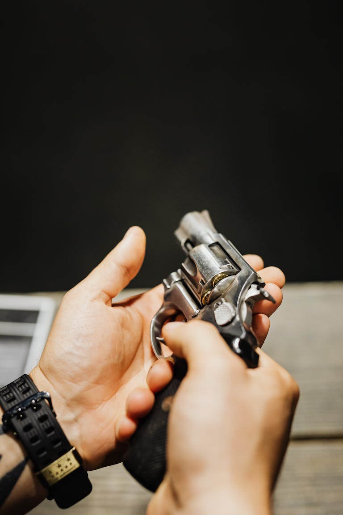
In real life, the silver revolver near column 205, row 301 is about 17.1 cm long.
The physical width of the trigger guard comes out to 0.9 cm.
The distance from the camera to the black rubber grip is 37.5 cm.
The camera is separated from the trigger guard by 45.0 cm.
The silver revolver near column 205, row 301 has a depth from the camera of 42.6 cm.
